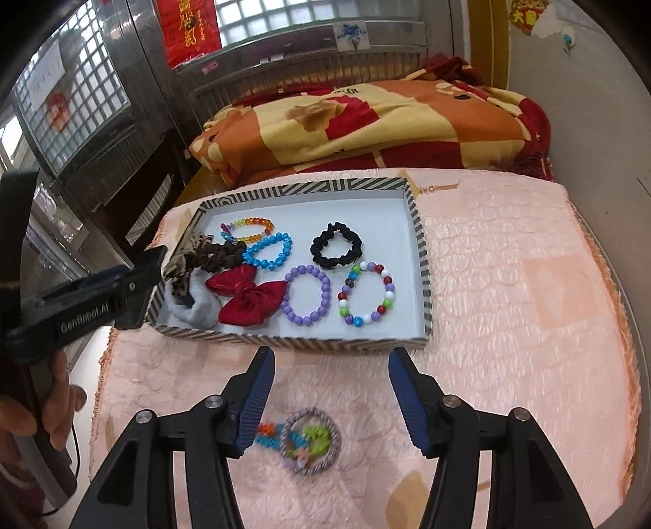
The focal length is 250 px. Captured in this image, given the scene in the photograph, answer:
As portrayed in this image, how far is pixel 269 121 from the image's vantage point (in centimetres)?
34.0

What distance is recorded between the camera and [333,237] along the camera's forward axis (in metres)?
0.312

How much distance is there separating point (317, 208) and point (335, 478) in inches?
13.01

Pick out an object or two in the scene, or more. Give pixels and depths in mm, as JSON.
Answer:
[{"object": "pink mat", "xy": [509, 326], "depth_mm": 214}]

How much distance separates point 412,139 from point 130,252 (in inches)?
23.49

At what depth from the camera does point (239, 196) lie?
14.03 inches

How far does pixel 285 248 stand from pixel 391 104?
282 mm

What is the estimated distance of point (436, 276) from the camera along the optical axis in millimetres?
262

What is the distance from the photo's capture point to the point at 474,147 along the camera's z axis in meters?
0.294

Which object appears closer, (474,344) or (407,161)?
(474,344)

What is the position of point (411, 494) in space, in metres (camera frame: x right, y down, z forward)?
(0.071, 0.175, 0.151)

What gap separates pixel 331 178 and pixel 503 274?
270 millimetres

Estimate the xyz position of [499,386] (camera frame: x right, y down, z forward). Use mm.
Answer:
(163, 94, 185)

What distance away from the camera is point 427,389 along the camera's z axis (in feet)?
0.272

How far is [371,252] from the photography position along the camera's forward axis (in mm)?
290

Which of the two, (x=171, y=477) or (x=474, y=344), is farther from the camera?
(x=474, y=344)

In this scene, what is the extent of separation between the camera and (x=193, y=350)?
10.26 inches

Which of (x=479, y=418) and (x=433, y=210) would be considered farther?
(x=433, y=210)
